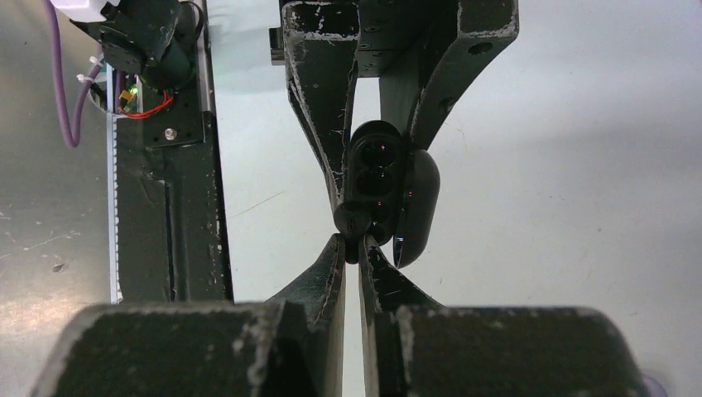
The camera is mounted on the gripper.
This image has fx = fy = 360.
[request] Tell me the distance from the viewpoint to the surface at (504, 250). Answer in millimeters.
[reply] About 431 millimetres from the camera.
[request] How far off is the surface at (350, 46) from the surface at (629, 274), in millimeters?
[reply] Around 489 millimetres.
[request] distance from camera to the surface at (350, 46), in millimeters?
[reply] I'd estimate 106 millimetres.
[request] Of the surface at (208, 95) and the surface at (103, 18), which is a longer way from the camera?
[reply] I think the surface at (208, 95).
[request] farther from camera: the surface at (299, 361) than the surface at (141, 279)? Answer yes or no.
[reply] No.
